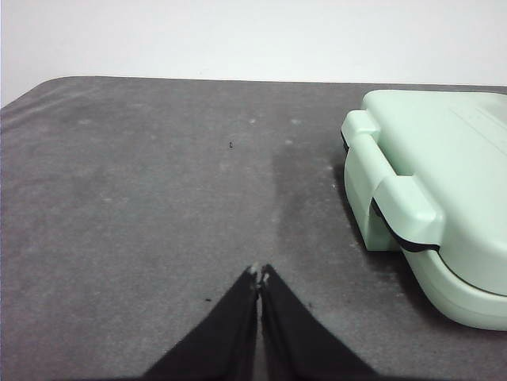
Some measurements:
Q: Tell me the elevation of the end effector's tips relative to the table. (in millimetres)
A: 114 mm
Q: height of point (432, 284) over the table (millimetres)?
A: 38 mm
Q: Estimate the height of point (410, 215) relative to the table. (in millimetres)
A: 76 mm
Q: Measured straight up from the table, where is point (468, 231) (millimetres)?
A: 82 mm
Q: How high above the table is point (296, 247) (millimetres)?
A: 0 mm
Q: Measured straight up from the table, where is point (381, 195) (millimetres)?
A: 67 mm
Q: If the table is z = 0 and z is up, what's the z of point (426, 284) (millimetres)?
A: 32 mm
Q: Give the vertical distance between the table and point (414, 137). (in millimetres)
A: 87 mm
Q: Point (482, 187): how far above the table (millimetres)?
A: 87 mm
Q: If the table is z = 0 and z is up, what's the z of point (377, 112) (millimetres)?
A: 84 mm
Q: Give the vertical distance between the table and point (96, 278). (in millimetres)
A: 0 mm
